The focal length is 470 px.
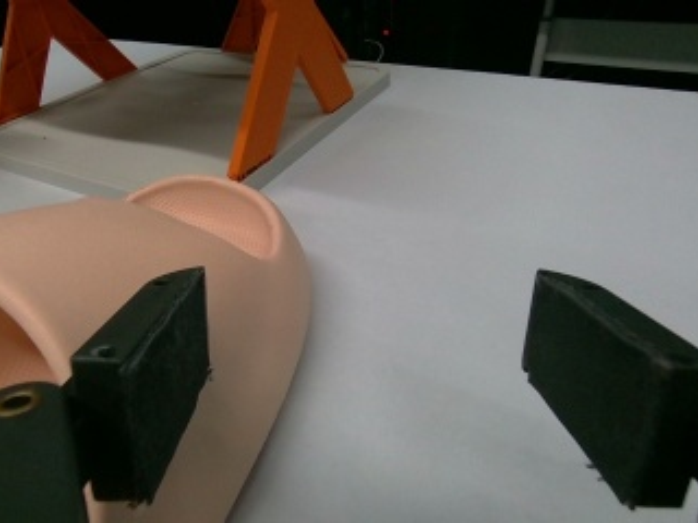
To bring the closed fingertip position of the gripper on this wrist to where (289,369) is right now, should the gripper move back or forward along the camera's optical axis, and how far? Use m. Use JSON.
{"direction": "forward", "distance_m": 0.042}

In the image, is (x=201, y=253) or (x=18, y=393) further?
(x=201, y=253)

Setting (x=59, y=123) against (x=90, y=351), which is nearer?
(x=90, y=351)

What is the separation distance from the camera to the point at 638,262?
22.1cm

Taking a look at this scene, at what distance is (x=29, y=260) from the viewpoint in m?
0.104

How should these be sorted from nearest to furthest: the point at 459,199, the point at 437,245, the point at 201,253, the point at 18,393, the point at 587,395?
the point at 18,393 → the point at 587,395 → the point at 201,253 → the point at 437,245 → the point at 459,199

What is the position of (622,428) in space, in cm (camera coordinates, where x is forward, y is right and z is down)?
(7.3, 4.1, 2.5)

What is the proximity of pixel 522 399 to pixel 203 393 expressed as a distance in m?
0.112

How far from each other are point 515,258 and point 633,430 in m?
0.161

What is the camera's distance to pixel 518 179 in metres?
0.282

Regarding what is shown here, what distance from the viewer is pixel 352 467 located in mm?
147

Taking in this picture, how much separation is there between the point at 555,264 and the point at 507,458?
104mm

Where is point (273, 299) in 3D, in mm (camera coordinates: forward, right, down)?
(158, -25, 13)

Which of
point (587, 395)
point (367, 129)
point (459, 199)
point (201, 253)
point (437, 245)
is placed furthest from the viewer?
point (367, 129)

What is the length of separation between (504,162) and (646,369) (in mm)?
249

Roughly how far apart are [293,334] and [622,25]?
6.432 feet

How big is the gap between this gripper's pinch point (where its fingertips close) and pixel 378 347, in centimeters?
7.7

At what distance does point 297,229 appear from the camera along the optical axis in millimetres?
247

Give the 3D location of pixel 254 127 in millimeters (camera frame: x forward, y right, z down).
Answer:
(260, -53, -74)

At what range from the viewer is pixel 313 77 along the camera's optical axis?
0.300 meters

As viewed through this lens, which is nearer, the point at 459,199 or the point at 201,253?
the point at 201,253

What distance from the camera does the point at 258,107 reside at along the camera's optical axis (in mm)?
259

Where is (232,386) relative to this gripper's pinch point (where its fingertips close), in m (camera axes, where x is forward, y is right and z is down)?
(0.015, -0.034, 0.026)

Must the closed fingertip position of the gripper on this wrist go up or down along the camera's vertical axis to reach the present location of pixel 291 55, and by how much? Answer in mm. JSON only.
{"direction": "up", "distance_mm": 128}

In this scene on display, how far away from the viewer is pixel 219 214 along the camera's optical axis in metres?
0.203

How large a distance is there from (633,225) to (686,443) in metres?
0.204

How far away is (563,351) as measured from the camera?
0.289 feet
